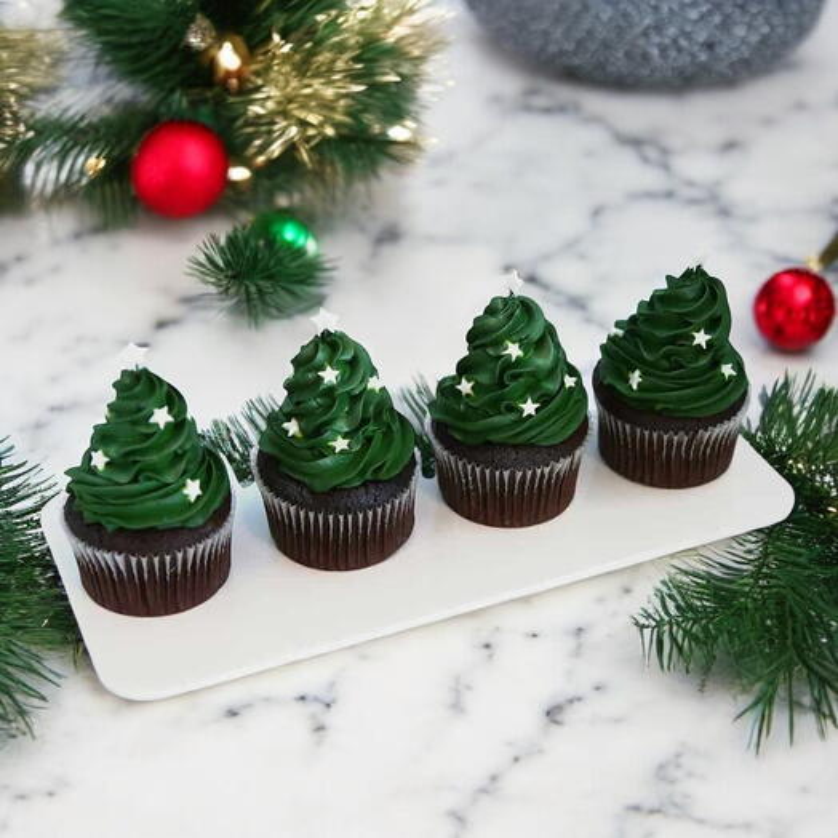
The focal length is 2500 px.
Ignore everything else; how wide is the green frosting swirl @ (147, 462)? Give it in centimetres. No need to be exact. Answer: 7 cm
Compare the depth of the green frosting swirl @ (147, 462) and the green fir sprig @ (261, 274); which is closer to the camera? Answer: the green frosting swirl
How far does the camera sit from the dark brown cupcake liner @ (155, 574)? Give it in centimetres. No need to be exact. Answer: 106 cm
